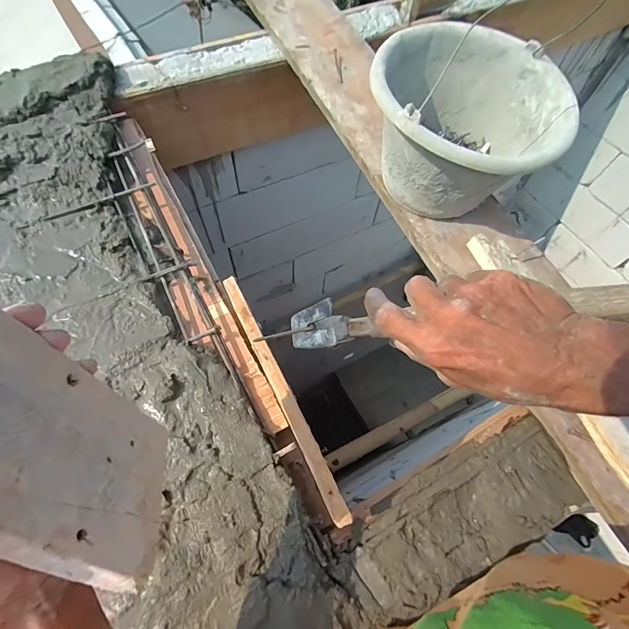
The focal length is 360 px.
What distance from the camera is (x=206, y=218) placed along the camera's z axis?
1.059 metres

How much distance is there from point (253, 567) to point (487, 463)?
0.959 ft

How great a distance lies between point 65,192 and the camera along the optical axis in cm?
55.5

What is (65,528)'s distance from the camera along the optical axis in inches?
6.75

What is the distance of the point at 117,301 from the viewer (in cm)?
47.8

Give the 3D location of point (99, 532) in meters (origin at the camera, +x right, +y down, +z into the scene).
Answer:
(-0.112, 0.113, 0.189)

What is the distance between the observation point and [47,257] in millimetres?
501

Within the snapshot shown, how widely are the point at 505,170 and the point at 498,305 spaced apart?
0.852 ft

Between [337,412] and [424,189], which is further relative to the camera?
[337,412]

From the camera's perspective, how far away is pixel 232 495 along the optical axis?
14.99 inches

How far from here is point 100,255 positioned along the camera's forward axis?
0.510 metres

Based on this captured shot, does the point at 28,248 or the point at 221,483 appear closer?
the point at 221,483

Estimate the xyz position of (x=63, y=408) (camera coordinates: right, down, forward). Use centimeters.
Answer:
(-13.9, 5.2, 20.1)

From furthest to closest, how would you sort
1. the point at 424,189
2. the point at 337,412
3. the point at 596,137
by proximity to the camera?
the point at 596,137 > the point at 337,412 > the point at 424,189

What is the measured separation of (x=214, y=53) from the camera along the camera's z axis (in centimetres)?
78.3

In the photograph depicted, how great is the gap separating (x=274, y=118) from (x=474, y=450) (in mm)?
824

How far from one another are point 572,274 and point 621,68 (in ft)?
3.173

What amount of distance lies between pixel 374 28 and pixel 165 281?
798 millimetres

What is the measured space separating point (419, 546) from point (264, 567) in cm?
17.3

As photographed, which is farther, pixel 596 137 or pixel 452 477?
pixel 596 137

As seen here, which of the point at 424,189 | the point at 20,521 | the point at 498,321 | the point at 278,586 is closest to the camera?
the point at 20,521

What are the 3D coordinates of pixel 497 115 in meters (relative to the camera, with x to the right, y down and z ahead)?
(0.281, -0.306, 0.558)

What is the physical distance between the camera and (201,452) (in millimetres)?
398
